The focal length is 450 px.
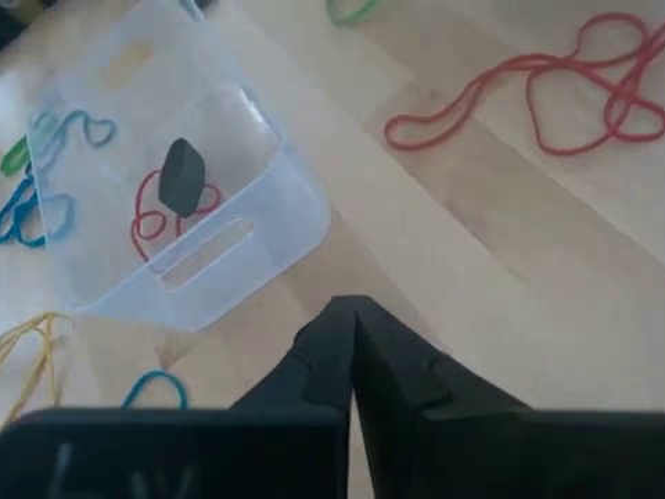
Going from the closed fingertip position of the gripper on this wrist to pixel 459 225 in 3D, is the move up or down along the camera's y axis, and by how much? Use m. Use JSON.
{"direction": "up", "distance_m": 0.031}

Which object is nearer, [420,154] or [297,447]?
[297,447]

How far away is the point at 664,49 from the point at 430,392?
261mm

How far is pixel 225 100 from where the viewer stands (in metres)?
0.346

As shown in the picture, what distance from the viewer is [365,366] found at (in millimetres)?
90

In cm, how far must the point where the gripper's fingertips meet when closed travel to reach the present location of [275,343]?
14.6

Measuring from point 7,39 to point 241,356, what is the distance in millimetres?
578

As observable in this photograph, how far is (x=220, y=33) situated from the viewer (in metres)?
0.386

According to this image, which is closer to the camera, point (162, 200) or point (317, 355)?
point (317, 355)

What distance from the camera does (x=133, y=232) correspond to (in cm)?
31.8

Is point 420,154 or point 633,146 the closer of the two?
point 633,146

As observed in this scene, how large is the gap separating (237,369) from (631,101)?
0.811ft

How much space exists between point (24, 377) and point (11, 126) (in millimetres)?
299

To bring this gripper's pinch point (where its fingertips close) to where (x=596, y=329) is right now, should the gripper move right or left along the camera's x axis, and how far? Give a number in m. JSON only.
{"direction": "right", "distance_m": 0.107}

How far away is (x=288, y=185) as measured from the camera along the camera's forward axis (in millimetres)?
206

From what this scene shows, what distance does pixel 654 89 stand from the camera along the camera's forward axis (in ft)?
0.749

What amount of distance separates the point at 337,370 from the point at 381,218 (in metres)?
0.190

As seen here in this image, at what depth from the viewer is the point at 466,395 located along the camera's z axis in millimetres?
63

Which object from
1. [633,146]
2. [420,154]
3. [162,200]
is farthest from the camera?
[162,200]

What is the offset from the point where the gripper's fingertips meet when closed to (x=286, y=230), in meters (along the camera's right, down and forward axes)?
(-0.029, -0.028, 0.124)

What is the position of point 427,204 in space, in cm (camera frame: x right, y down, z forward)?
(5.1, -2.5, 24.8)

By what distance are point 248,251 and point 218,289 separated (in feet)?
0.103

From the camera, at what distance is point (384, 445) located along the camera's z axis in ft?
0.258

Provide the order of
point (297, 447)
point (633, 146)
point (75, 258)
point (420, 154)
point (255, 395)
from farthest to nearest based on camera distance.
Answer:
1. point (75, 258)
2. point (420, 154)
3. point (633, 146)
4. point (255, 395)
5. point (297, 447)

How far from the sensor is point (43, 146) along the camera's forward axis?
282mm

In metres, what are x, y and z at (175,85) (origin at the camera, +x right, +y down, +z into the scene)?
(-0.136, -0.142, 0.381)

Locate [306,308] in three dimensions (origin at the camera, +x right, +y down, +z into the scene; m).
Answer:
(-0.014, 0.033, 0.249)
